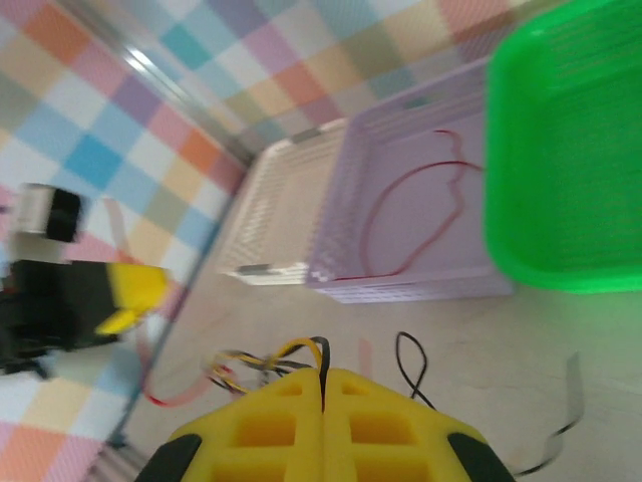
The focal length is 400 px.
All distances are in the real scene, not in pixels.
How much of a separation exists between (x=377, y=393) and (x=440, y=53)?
66.8cm

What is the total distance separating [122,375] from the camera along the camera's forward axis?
0.813m

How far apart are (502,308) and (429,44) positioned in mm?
429

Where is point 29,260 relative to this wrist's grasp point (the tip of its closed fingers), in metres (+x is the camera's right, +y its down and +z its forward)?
(-0.202, -0.022, 0.180)

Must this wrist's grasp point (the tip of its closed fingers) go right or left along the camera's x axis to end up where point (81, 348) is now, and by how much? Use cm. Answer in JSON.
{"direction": "left", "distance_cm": 17.3}

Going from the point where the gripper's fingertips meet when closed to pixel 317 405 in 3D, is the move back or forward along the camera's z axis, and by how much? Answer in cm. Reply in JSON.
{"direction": "back", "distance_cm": 1.9}

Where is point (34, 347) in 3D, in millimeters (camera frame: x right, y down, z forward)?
(-192, 72, 266)

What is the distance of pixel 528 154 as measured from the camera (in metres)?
0.469

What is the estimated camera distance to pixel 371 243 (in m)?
0.600

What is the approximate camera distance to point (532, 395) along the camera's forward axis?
1.223 feet

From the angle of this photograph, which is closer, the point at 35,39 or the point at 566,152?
the point at 566,152

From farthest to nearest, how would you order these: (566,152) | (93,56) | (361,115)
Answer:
(93,56)
(361,115)
(566,152)

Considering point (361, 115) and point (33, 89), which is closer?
point (361, 115)

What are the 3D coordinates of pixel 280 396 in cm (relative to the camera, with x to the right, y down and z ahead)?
(-0.7, 3.0, 7.7)

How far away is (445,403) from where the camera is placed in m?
0.418

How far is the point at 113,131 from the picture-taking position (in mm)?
821

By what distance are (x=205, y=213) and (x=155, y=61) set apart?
0.353m

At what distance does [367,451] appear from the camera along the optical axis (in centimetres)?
6.0

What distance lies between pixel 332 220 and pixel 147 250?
48.3 centimetres

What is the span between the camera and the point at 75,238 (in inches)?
12.79

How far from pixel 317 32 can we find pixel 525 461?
0.664m

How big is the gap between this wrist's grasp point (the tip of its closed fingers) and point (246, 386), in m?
0.568

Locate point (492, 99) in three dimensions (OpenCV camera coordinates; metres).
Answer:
(0.211, -0.171, 0.469)

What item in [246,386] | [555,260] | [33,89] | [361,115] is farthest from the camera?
[33,89]

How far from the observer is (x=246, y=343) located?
668mm

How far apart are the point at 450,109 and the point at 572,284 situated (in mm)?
384
